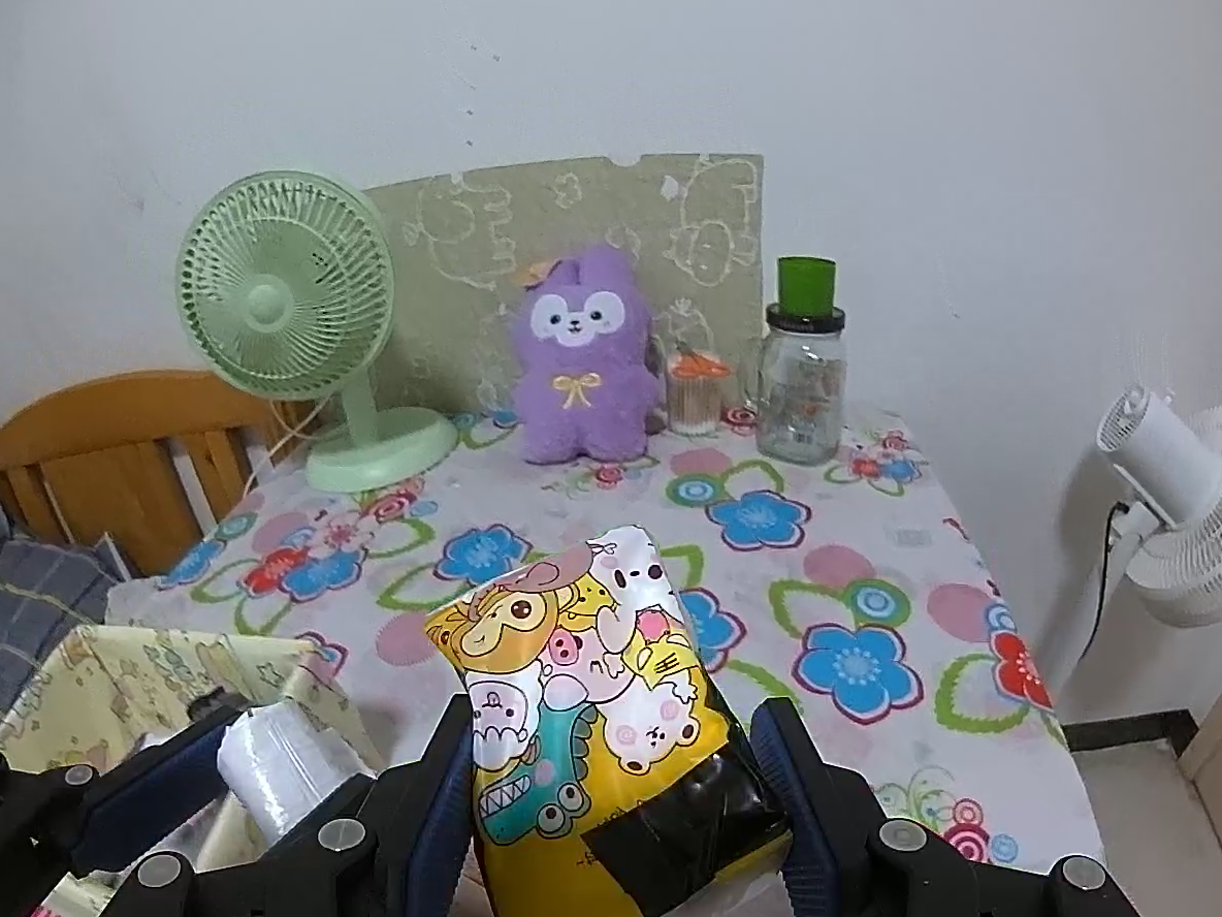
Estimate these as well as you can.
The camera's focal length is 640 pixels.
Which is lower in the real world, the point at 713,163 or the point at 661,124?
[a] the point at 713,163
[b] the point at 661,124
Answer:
a
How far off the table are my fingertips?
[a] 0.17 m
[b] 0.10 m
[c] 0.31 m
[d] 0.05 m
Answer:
a
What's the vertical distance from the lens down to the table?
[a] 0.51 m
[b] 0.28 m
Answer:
b
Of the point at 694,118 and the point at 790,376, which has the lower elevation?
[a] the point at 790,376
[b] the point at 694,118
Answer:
a
